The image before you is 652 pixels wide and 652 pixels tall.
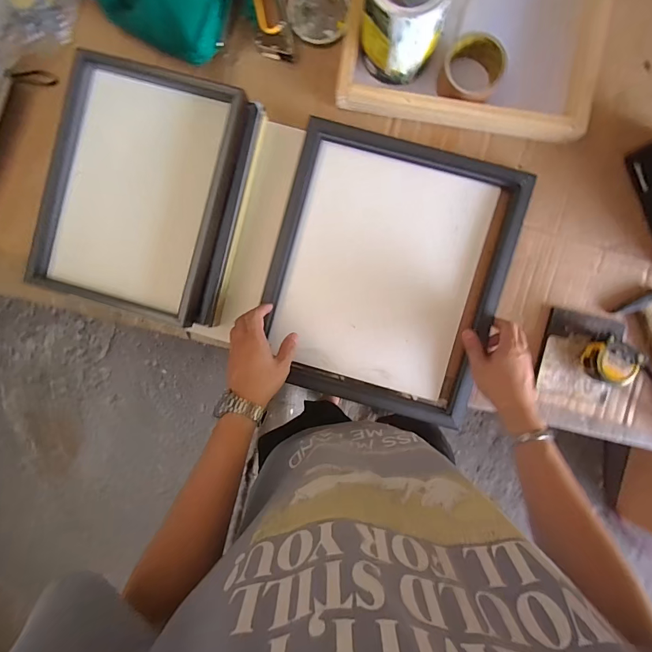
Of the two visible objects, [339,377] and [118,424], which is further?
[118,424]

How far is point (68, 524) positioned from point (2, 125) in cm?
153.2

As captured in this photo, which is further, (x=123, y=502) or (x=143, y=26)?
(x=123, y=502)

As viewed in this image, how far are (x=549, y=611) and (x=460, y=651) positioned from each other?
82mm

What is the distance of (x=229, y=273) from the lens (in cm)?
58.8

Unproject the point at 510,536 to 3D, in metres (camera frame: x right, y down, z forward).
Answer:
(0.159, 0.180, 0.323)

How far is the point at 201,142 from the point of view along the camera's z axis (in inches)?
21.57

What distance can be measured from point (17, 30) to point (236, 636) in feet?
2.671

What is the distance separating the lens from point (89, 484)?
139.6 centimetres

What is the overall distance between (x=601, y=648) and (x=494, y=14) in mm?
741

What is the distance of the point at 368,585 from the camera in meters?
0.251

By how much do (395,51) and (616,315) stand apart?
505mm

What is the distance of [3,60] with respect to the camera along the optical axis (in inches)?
22.03

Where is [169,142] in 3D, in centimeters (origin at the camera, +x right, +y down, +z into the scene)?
(-22.5, -26.4, 54.4)

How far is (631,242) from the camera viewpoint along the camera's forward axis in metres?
0.567

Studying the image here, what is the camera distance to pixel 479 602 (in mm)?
263

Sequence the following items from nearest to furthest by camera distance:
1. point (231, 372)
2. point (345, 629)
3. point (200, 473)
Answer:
point (345, 629) → point (200, 473) → point (231, 372)

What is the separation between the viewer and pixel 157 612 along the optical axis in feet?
1.133

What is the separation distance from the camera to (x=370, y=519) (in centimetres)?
33.6

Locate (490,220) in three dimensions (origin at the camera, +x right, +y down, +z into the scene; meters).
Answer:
(0.250, -0.161, 0.574)

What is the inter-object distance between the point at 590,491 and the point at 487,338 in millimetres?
1226

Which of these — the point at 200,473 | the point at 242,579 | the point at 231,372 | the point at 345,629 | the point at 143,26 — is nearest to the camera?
the point at 345,629
